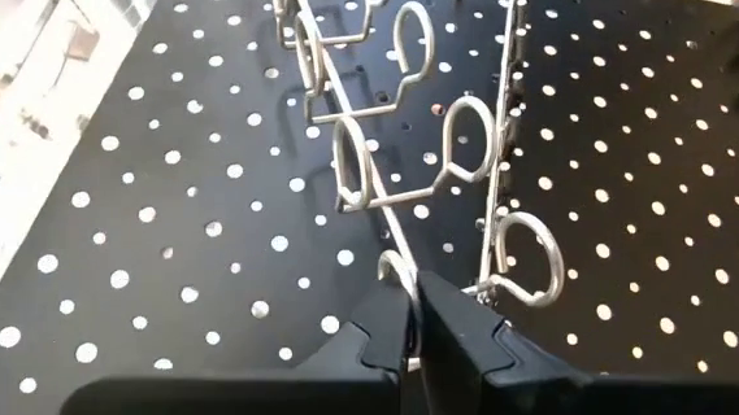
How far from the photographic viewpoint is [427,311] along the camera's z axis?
0.086 metres

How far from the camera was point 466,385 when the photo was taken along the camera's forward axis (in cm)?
6.3

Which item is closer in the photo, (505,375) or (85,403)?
(85,403)

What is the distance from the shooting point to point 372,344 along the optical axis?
66mm

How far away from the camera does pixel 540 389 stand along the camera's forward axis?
0.135 feet

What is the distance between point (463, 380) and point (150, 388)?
4.6 centimetres

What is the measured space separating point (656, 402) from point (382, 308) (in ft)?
0.166

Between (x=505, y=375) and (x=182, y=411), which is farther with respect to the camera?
(x=505, y=375)

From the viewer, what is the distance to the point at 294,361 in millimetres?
154

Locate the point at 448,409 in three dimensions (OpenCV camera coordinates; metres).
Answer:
(0.014, 0.036, 0.074)

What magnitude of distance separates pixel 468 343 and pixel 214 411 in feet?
0.140

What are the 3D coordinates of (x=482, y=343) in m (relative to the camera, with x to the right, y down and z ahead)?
(0.018, 0.022, 0.066)

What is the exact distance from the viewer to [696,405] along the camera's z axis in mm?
34

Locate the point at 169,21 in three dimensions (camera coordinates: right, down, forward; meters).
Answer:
(-0.093, -0.086, 0.196)

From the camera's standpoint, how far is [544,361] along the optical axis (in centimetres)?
6.1

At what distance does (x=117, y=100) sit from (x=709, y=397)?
0.206 meters

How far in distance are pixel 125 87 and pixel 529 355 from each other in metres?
0.190

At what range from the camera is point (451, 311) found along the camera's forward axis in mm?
78

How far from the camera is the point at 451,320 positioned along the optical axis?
7.4cm

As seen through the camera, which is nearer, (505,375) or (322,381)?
(322,381)
